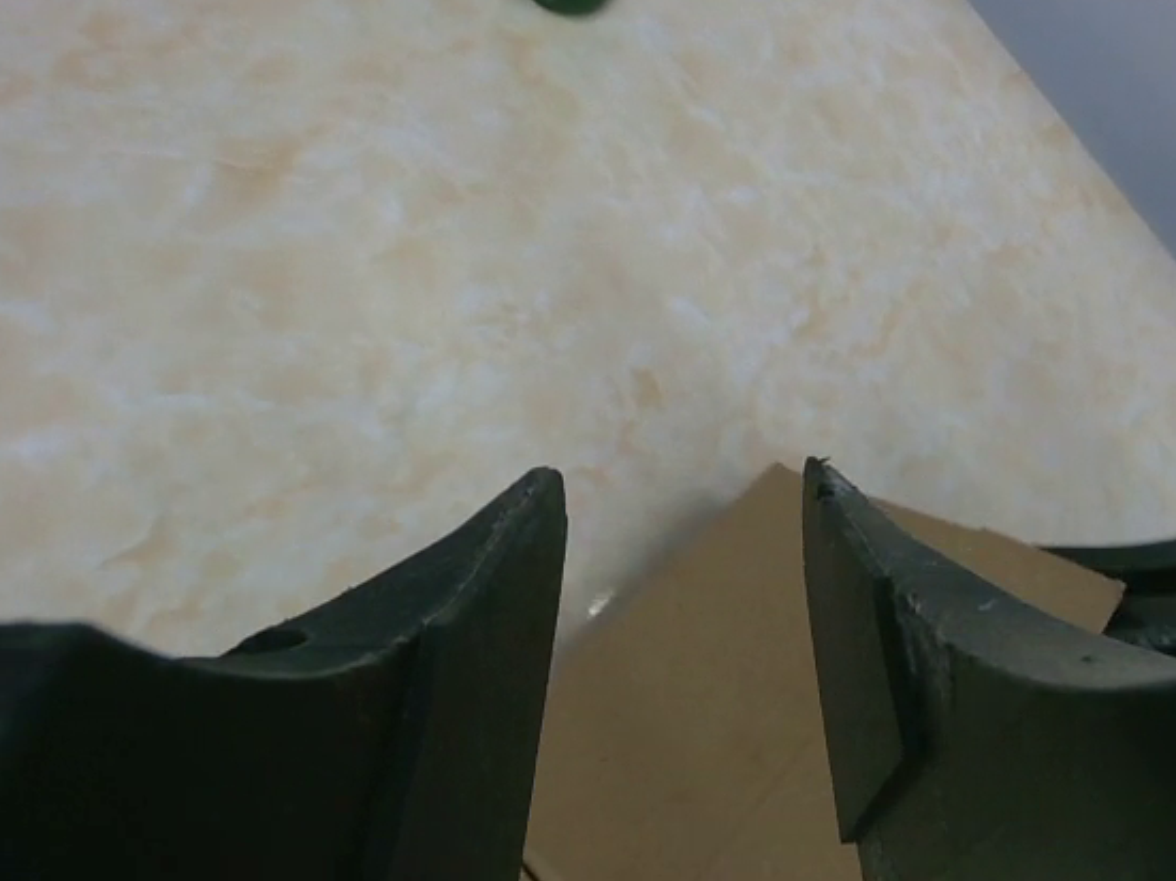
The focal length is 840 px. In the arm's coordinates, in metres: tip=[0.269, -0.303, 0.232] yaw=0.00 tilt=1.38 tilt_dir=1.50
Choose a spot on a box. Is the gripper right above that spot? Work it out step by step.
Box: at (679, 773)
Going straight down, the gripper lands at: (492, 673)
Gap right in the image ≈ 0.047 m
Gap up in the image ≈ -0.039 m
Image right, in the arm's axes = (cos(yaw), sin(yaw)) = (cos(0.00), sin(0.00)) = (1.000, 0.000)
Image up, in the arm's axes = (-sin(yaw), cos(yaw)) = (0.000, 1.000)
Move = gap right * image right + gap up * image up = 0.047 * (1.000, 0.000) + (-0.039) * (0.000, 1.000) = (0.047, -0.039) m
Target = tip + move = (0.269, -0.303) + (0.047, -0.039) = (0.316, -0.342) m
Length of the move = sqrt(0.047^2 + (-0.039)^2) = 0.061 m
Lined up (within 0.02 m)? 0.061 >= 0.02, so no
